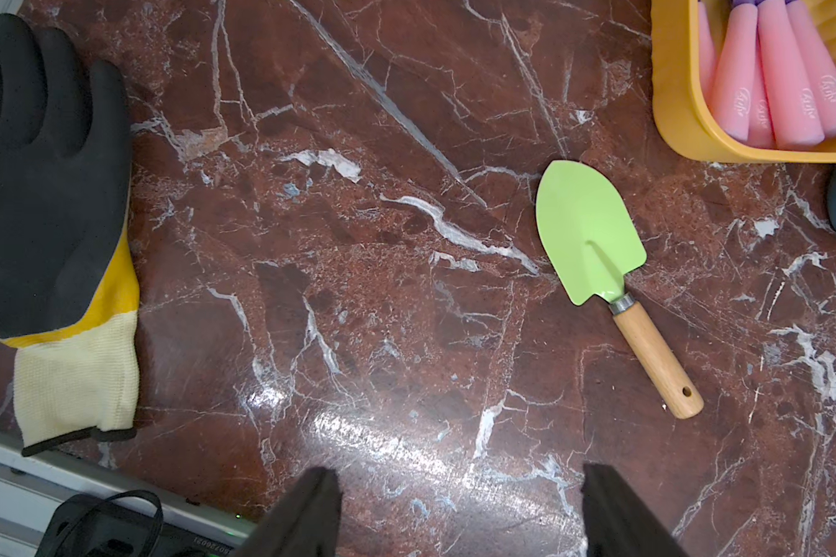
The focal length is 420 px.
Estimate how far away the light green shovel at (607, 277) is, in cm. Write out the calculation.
Actual size ≈ 17.2 cm
Opposite edges: (555, 161), (658, 390)
Size in pixels = √((658 − 555)² + (390 − 161)²) = 251 px
Distance = focal length × actual size ÷ size in pixels = 420 × 17.2 ÷ 251 = 28.8 cm
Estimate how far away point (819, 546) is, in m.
0.34
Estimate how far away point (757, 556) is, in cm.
33.3
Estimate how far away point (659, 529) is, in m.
0.07
